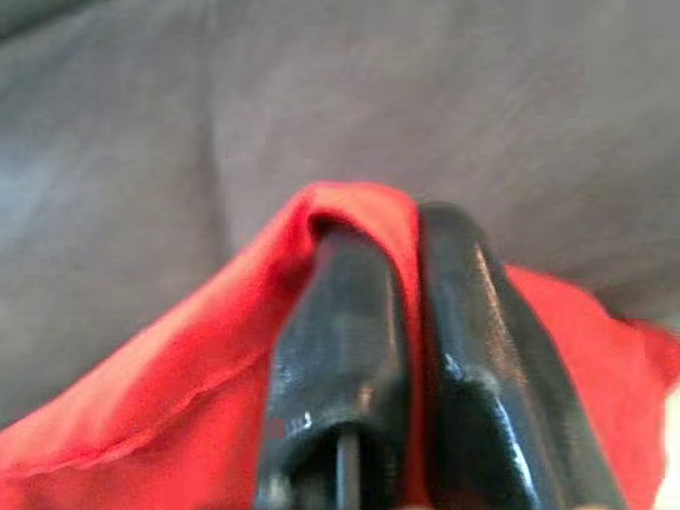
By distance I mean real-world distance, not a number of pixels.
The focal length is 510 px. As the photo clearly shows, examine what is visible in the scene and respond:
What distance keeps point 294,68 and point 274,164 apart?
0.09 metres

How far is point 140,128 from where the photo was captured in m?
0.47

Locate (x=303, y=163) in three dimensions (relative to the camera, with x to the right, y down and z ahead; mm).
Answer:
(-28, -70, 381)

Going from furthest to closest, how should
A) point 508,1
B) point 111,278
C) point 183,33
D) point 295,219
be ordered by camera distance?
point 183,33 → point 111,278 → point 508,1 → point 295,219

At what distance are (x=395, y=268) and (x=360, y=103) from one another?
29.3cm

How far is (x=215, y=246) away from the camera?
389 mm

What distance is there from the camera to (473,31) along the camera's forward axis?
0.27 m

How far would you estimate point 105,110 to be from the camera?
0.50m

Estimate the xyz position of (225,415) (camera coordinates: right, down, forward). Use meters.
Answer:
(-0.020, 0.029, 0.090)

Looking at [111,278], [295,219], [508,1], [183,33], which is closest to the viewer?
[295,219]

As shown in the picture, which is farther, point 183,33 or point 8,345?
point 183,33

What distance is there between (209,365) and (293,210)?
32mm

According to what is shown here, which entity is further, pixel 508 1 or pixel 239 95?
pixel 239 95

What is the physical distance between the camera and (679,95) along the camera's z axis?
0.746 ft

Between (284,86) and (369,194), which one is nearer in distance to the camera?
(369,194)

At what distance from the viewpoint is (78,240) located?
427 mm

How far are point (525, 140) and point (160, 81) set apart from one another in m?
0.38

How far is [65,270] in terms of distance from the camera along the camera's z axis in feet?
1.39

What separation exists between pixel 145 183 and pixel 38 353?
16.7 centimetres

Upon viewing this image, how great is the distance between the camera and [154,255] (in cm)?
40.4

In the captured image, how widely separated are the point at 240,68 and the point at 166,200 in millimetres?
146

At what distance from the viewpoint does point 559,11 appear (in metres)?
0.24

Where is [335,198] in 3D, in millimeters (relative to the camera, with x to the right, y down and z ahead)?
(-1, -8, 74)
